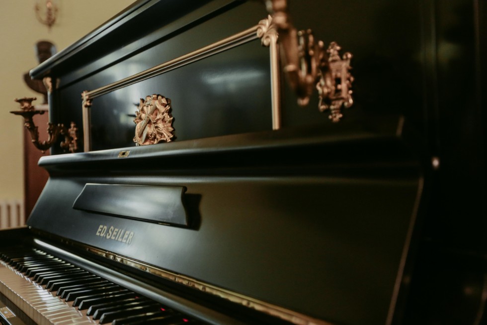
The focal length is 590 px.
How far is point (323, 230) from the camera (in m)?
0.753
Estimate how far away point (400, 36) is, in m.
0.756
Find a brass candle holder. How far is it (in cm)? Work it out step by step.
Pixel: (50, 128)
Endpoints: (15, 100), (77, 150)
Apparent size = sqrt((77 - 15)^2 + (150 - 100)^2) = 80 px
Real size: about 20.4 cm
Depth = focal length * real size / apparent size = 590 * 20.4 / 80 = 150.4 cm
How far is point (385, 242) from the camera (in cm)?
69.5
